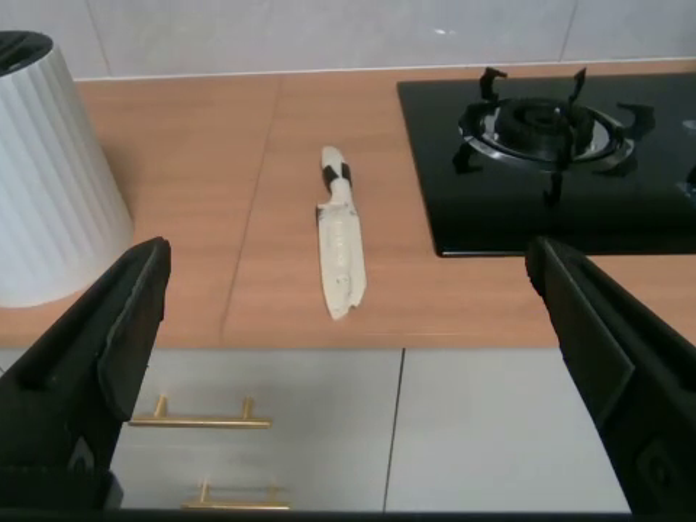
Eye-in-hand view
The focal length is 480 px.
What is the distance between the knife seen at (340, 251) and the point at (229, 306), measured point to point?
Approx. 0.110 m
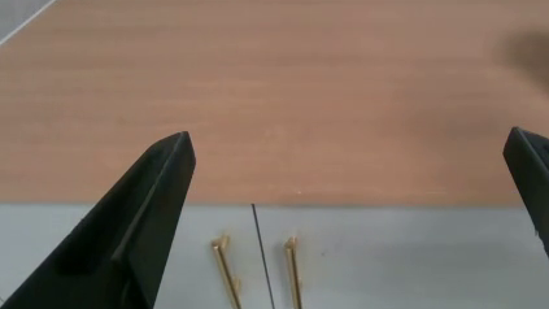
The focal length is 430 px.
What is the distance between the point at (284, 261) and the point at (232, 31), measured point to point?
Approx. 0.381 m
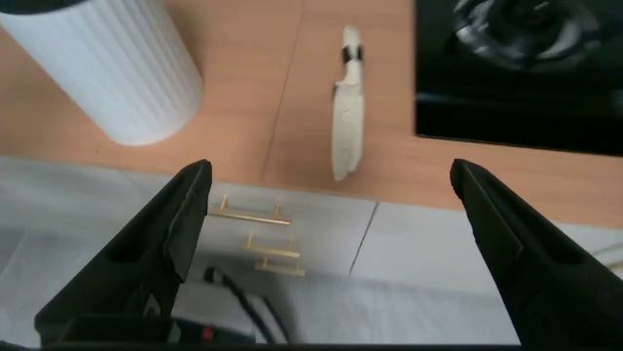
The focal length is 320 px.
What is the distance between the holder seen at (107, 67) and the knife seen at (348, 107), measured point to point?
Approx. 0.283 m
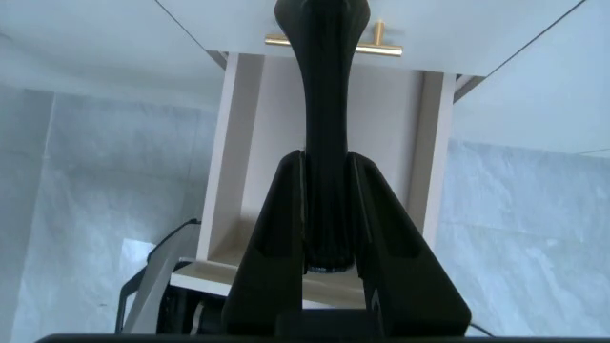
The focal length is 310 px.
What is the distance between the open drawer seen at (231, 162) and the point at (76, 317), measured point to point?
Approx. 1.097 m
